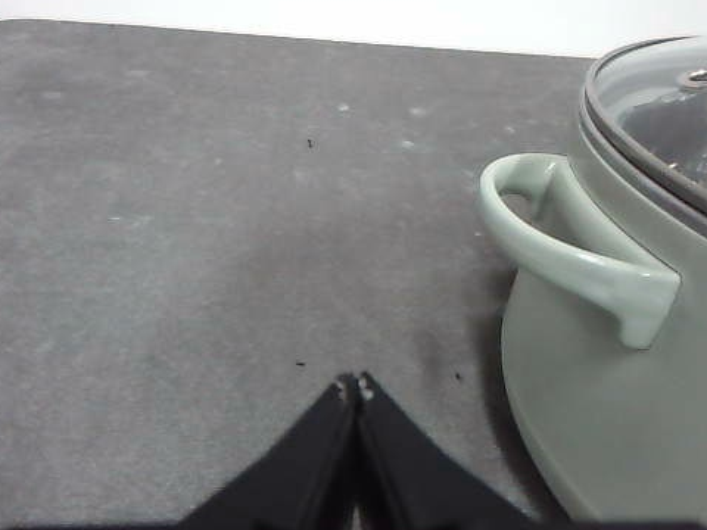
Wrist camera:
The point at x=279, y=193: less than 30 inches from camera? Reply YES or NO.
YES
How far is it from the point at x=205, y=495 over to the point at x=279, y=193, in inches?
Just about 9.3 inches.
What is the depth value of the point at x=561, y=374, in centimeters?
22.4 centimeters.
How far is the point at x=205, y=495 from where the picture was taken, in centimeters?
Around 24.9 centimeters.
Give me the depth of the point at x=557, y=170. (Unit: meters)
It's about 0.223 meters away.
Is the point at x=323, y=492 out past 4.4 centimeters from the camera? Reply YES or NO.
YES
